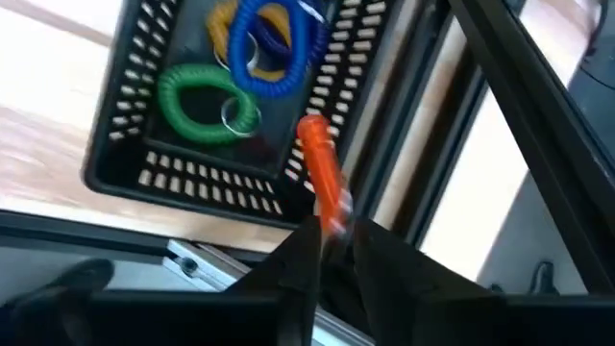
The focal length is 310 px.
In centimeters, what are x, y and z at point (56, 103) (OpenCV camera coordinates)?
(-12.8, -3.6, 15.8)

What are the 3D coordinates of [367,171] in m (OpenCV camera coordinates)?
(0.042, -0.002, 0.221)

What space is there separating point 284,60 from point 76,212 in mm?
147

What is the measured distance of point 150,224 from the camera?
0.190 meters

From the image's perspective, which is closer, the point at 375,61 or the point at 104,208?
the point at 375,61

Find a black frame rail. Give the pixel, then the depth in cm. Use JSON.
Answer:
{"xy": [540, 120], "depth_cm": 12.9}

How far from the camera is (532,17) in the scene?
25.7 cm

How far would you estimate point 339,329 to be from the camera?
0.171 metres

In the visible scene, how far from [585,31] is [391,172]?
0.791 feet

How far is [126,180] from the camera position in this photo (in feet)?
0.438

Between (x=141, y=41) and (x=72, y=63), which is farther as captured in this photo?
(x=72, y=63)

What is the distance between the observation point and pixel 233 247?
21.5 centimetres

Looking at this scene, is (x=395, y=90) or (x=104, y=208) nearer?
(x=104, y=208)

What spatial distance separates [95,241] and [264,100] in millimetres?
130

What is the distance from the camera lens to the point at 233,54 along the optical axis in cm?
16.3

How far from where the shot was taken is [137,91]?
0.464 ft

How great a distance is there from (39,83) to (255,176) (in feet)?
0.389

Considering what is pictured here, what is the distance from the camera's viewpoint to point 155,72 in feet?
0.512
